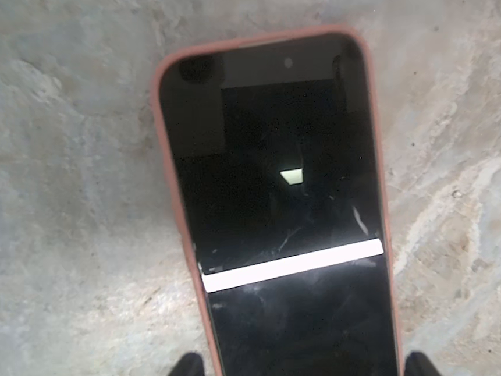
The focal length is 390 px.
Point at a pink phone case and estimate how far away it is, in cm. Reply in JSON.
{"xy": [171, 178], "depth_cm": 12.7}
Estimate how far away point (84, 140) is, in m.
0.13
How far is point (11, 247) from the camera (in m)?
0.12
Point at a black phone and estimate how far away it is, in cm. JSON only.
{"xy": [280, 226], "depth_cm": 14.0}
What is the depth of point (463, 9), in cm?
15.5
